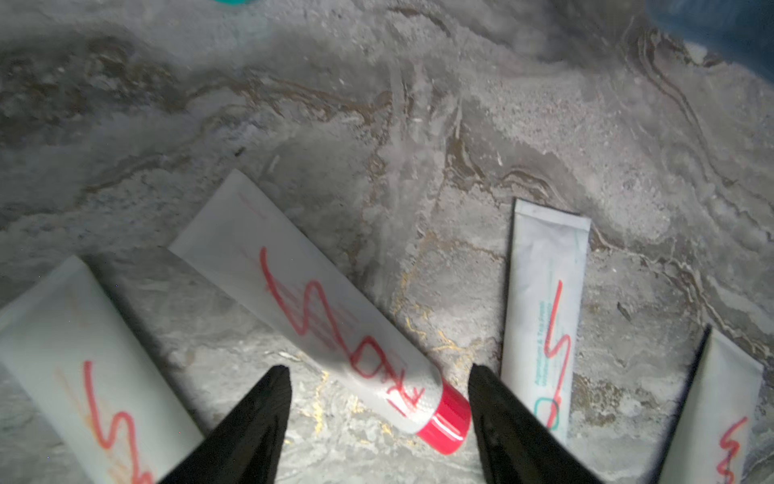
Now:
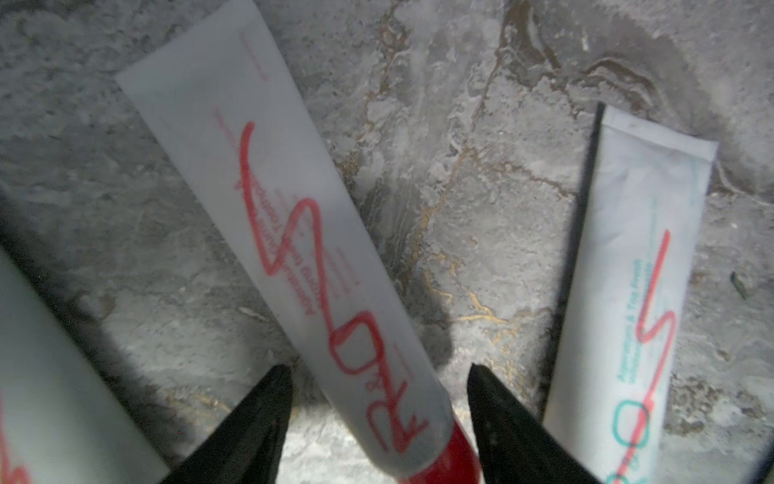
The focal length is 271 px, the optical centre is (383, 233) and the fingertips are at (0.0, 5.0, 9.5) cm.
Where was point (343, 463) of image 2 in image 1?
[355, 465]
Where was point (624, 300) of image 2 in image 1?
[535, 329]
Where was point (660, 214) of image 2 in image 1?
[554, 270]
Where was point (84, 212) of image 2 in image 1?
[177, 294]
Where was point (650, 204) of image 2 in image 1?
[548, 263]
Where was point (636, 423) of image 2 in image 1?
[550, 413]
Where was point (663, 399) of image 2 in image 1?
[567, 395]
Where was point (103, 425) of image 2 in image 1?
[192, 443]
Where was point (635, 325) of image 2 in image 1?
[543, 346]
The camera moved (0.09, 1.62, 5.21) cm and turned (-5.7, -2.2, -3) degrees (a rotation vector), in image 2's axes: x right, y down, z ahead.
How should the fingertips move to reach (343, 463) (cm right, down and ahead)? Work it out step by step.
Match in image 1: (355, 465)
Lens distortion: small, but non-square pixels can throw off triangulation
Depth by eye: about 10.7 cm
Right of the camera: about -1.6 cm
Down from the camera: about 8.5 cm
From the fingertips = (right, down, depth) - fingertips = (-1.6, 8.5, 10.7) - (0.0, 5.0, 9.5) = (-1.6, 3.5, 1.2) cm
Between the fingers? no
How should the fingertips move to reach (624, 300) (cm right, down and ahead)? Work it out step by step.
Match in image 1: (535, 329)
Lens distortion: small
With the camera's turn undone = (535, 329) rotated by (5.7, 2.2, 3) degrees = (539, 309)
Shift in x = 539 - 624 = -85 px
Pixels from centre = 539 - 383 = 156 px
Depth = (focal length * move right - pixels from centre * move ahead) / shift = (271 * 0.09 - 156 * 5.21) / (-85) = (24.39 - 812.76) / (-85) = -788.37 / (-85) = 9.3 cm
Right of the camera: about 8.3 cm
Down from the camera: about 2.1 cm
From the fingertips = (right, down, depth) - fingertips = (8.3, 2.1, 9.3) - (0.0, 5.0, 9.5) = (8.3, -2.9, -0.2) cm
Between the fingers? no
